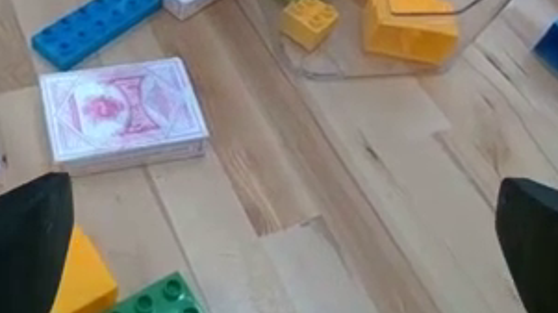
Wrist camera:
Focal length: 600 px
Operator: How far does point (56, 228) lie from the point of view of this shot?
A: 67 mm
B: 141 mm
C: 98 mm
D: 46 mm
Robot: C
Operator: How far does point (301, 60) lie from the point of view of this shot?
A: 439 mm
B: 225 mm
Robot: A
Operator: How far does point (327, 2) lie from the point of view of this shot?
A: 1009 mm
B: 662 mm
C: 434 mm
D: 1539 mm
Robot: C
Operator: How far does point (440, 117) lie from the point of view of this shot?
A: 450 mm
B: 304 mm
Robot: A
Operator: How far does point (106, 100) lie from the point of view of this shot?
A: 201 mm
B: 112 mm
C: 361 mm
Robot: C
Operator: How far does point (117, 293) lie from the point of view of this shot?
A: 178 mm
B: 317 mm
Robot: B
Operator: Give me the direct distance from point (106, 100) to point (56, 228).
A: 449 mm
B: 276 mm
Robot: B
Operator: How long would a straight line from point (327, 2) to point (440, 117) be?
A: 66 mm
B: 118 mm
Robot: B
